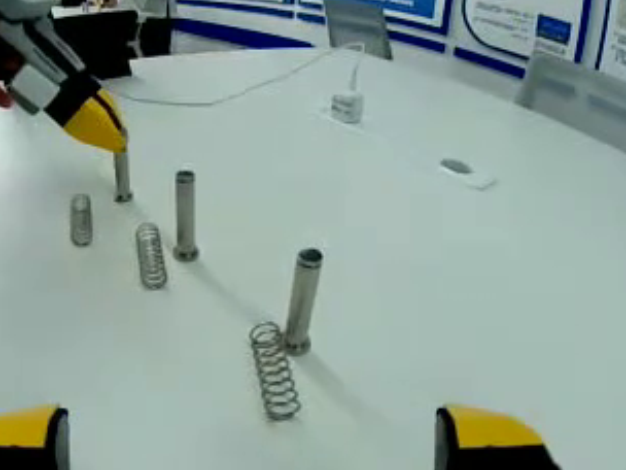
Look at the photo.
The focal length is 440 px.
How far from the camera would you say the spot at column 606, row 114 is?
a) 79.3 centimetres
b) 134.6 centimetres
a)
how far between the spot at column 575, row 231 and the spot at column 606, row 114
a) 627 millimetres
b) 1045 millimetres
a)
